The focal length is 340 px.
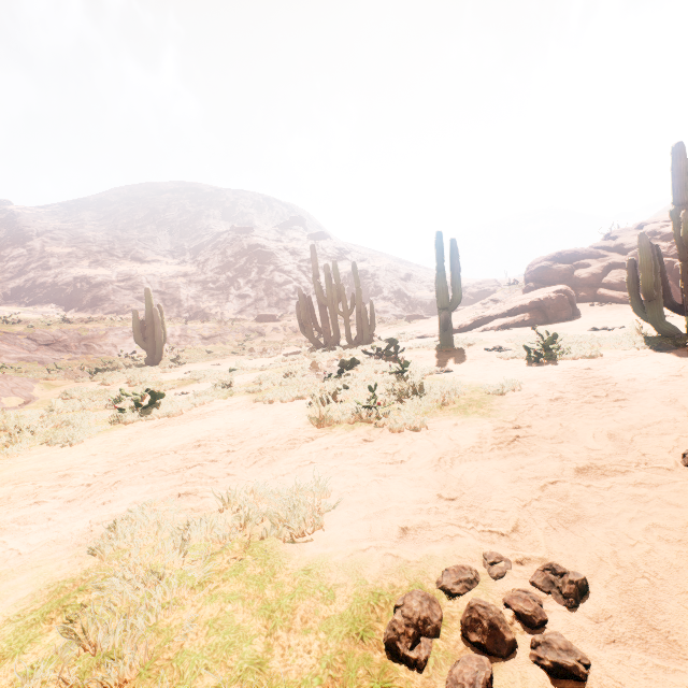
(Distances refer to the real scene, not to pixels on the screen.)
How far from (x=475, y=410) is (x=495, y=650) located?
324 centimetres

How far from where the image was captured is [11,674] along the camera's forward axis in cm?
144

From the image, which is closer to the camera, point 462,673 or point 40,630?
point 462,673

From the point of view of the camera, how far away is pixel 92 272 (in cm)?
5162

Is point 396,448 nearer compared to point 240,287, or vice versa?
point 396,448

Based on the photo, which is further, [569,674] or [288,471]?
[288,471]

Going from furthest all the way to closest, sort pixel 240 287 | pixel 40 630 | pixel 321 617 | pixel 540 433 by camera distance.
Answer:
pixel 240 287, pixel 540 433, pixel 40 630, pixel 321 617

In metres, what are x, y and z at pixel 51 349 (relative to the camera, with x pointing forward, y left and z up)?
(19.81, 16.87, -0.34)

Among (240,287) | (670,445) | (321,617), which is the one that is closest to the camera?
(321,617)

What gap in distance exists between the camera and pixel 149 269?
56.0 meters

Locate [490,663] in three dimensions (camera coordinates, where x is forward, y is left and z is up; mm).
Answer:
(1198, -511, -1114)

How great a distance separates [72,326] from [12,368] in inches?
323

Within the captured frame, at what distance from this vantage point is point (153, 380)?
1102 cm

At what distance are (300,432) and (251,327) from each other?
1107 inches

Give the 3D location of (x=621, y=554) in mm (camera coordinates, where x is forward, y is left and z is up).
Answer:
(1637, -1322, -1000)

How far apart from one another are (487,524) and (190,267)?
6553cm

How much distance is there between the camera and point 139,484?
332 cm

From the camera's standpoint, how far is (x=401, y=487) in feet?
8.39

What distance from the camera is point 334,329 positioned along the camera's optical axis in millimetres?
17969

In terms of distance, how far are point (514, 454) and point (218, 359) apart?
61.0 feet

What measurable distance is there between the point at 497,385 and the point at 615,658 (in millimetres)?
4118

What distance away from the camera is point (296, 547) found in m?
2.05

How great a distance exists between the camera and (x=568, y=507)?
2.07 metres
